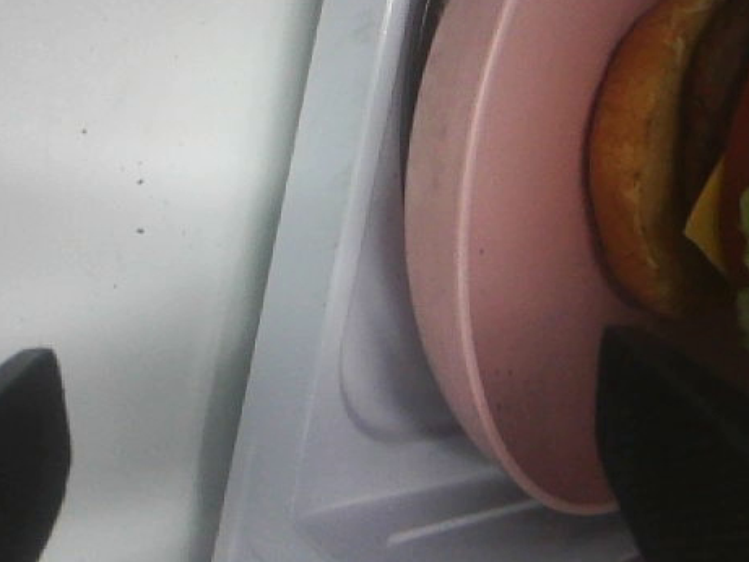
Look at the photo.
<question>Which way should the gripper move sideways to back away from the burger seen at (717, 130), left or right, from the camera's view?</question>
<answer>left</answer>
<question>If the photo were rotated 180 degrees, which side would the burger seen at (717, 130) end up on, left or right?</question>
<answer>left</answer>
